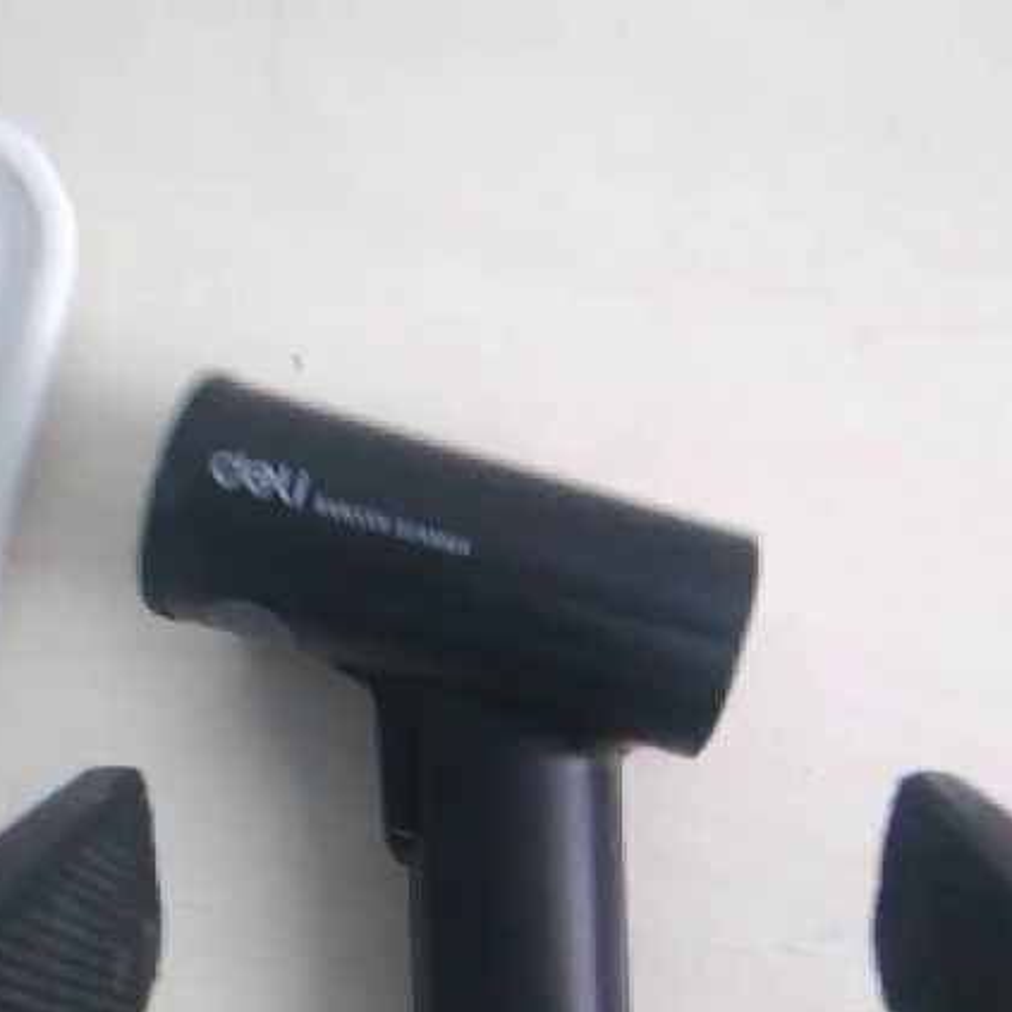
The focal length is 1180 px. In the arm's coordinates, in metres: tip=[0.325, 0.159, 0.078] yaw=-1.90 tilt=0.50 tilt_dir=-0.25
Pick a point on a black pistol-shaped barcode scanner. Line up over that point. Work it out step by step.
Black pistol-shaped barcode scanner: pixel (450, 601)
Spot straight below the gripper: (523, 784)
Offset right in the image ≈ -0.011 m
Offset up in the image ≈ 0.028 m
Image right, in the arm's axes = (cos(yaw), sin(yaw)) = (cos(-1.90), sin(-1.90)) = (-0.323, -0.946)
Image up, in the arm's axes = (-sin(yaw), cos(yaw)) = (0.946, -0.323)
Move = offset right × image right + offset up × image up = -0.011 × (-0.323, -0.946) + 0.028 × (0.946, -0.323) = (0.030, 0.001) m
Target = tip + move = (0.325, 0.159) + (0.030, 0.001) = (0.355, 0.160) m
Distance to move = √(0.030² + 0.001²) = 0.030 m
Already lined up (within 0.02 m)? 0.030 ≥ 0.02, so no
